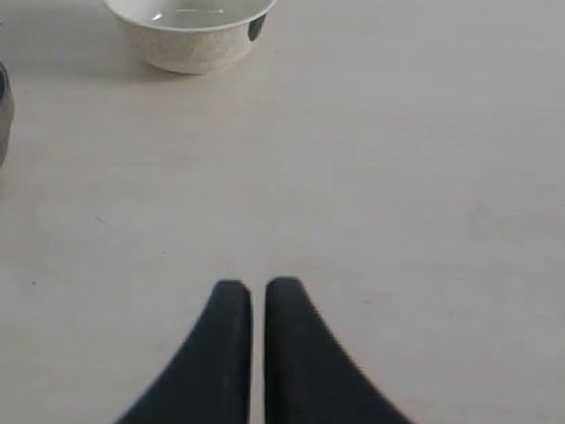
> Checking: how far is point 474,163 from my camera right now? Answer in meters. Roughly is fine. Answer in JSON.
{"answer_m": 0.43}
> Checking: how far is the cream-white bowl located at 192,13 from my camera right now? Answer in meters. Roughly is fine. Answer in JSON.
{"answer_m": 0.54}
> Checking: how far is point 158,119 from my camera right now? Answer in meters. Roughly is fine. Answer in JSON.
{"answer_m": 0.45}
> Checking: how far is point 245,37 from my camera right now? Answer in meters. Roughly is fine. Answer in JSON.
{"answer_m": 0.48}
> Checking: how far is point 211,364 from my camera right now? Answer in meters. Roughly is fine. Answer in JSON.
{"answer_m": 0.09}
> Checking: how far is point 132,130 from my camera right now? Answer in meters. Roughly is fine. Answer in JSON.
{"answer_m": 0.44}
